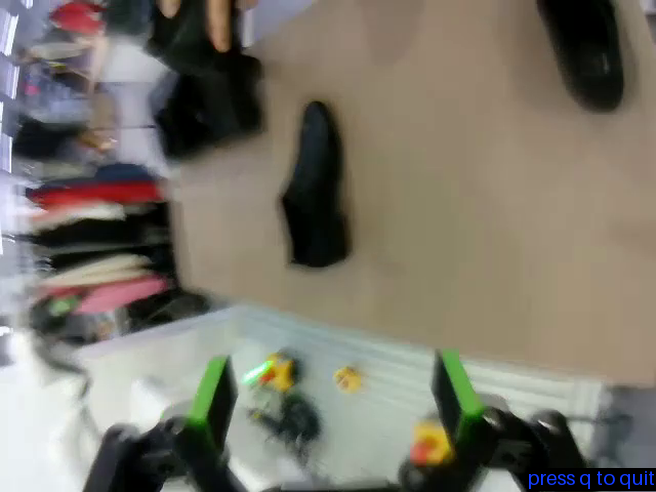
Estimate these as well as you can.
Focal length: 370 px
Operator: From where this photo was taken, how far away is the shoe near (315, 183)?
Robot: 54.5 centimetres
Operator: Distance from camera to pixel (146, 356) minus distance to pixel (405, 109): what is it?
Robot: 136.3 centimetres
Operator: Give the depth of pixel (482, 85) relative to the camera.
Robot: 39.8 centimetres
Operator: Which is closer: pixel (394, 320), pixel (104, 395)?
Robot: pixel (394, 320)
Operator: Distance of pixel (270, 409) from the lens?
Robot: 107.6 centimetres
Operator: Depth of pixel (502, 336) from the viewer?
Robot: 43.7 centimetres
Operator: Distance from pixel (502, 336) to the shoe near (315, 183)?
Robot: 34.1 centimetres
